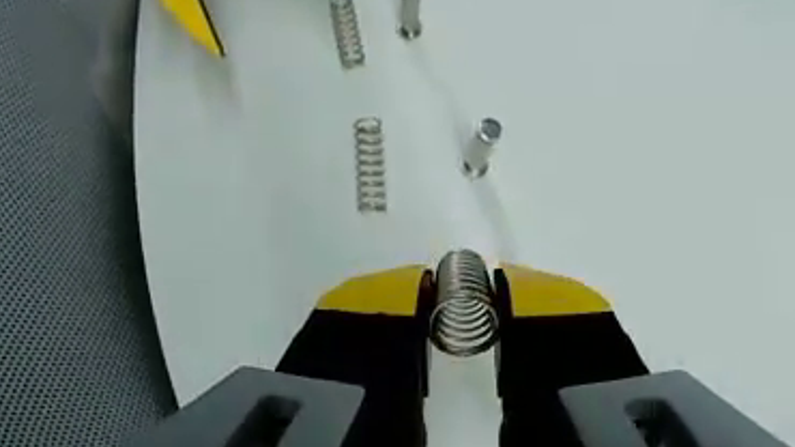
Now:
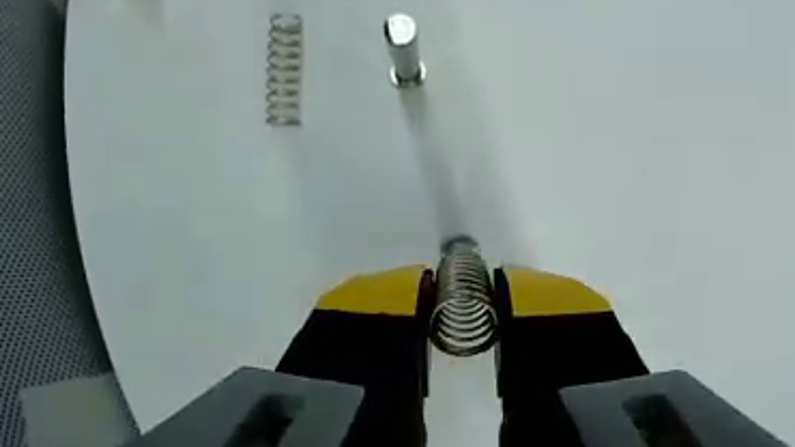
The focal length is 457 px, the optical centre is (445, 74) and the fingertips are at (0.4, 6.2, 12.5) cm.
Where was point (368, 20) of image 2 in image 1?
[437, 123]
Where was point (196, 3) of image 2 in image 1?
[278, 105]
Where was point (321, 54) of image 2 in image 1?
[399, 151]
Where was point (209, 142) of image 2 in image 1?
[302, 226]
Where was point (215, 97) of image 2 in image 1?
[306, 188]
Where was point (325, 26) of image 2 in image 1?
[400, 128]
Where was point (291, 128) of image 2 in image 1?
[379, 213]
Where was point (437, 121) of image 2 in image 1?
[502, 204]
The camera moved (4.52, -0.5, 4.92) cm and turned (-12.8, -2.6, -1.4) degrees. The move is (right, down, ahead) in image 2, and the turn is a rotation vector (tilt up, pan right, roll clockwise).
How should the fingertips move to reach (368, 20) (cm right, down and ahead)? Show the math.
In image 1: (437, 123)
Lens distortion: small
Corrected for the turn = (437, 123) rotated by (12.8, 2.6, 1.4) degrees = (458, 21)
Disparity in x = 458 - 368 = 90 px
Pixels from centre = 458 - 445 = 13 px
Depth = (focal length * move right - pixels from centre * move ahead) / disparity = (457 * 4.52 - 13 * 4.92) / 90 = (2065.64 - 63.96) / 90 = 2001.68 / 90 = 22.2 cm
Right of the camera = (x - centre x) * depth / focal length = (368 - 445) * 22.2 / 457 = -3.7 cm
Down from the camera = (y - centre y) * depth / focal length = (20 - 74) * 22.2 / 457 = -2.6 cm
From the fingertips = (right, down, depth) - fingertips = (-3.7, -2.6, 22.2) - (0.4, 6.2, 12.5) = (-4.1, -8.8, 9.7) cm
Between the fingers? no
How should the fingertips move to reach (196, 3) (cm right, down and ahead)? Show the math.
In image 1: (278, 105)
Lens distortion: too large to triangulate
Estimated depth ~ 22.1 cm
Right of the camera ~ -13.6 cm
Down from the camera ~ -3.9 cm
From the fingertips = (right, down, depth) - fingertips = (-13.6, -3.9, 22.1) - (0.4, 6.2, 12.5) = (-14.0, -10.1, 9.6) cm
Between the fingers? no
